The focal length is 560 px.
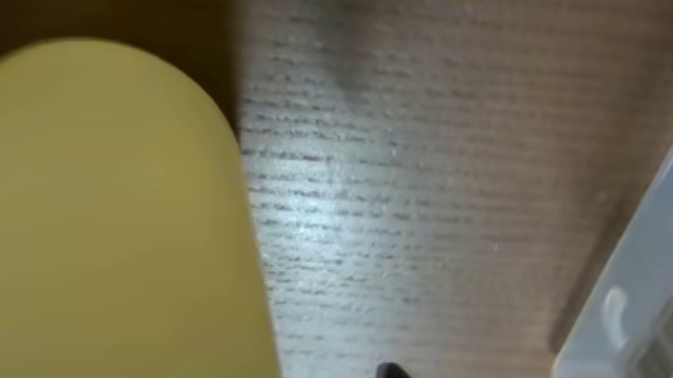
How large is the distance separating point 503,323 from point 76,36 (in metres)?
0.130

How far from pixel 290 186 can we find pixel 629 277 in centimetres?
8.4

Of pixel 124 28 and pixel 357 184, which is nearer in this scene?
pixel 124 28

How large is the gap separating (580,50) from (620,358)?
75mm

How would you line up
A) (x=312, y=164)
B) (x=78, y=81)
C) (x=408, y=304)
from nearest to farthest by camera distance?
1. (x=78, y=81)
2. (x=312, y=164)
3. (x=408, y=304)

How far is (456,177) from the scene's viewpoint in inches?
5.03

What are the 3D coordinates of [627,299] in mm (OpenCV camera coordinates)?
(69, 27, 140)

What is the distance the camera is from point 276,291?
0.143 meters

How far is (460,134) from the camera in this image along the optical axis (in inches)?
4.77

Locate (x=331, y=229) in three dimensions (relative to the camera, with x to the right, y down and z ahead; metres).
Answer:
(-0.002, 0.010, 0.133)

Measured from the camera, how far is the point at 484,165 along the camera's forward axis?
127mm

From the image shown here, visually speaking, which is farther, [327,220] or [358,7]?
[327,220]

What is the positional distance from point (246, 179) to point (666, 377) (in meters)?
0.095

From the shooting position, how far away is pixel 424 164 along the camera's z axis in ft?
0.408

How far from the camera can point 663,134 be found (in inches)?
4.99

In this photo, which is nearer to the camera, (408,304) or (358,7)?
(358,7)

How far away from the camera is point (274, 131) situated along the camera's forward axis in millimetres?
115

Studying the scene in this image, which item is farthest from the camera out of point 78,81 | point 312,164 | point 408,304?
point 408,304

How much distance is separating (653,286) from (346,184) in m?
0.071

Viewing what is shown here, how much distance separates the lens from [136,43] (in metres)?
0.101

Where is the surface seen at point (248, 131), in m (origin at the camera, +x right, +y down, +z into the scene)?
(-0.018, -0.012, 0.115)

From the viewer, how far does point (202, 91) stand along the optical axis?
0.108 meters

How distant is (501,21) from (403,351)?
3.80 inches
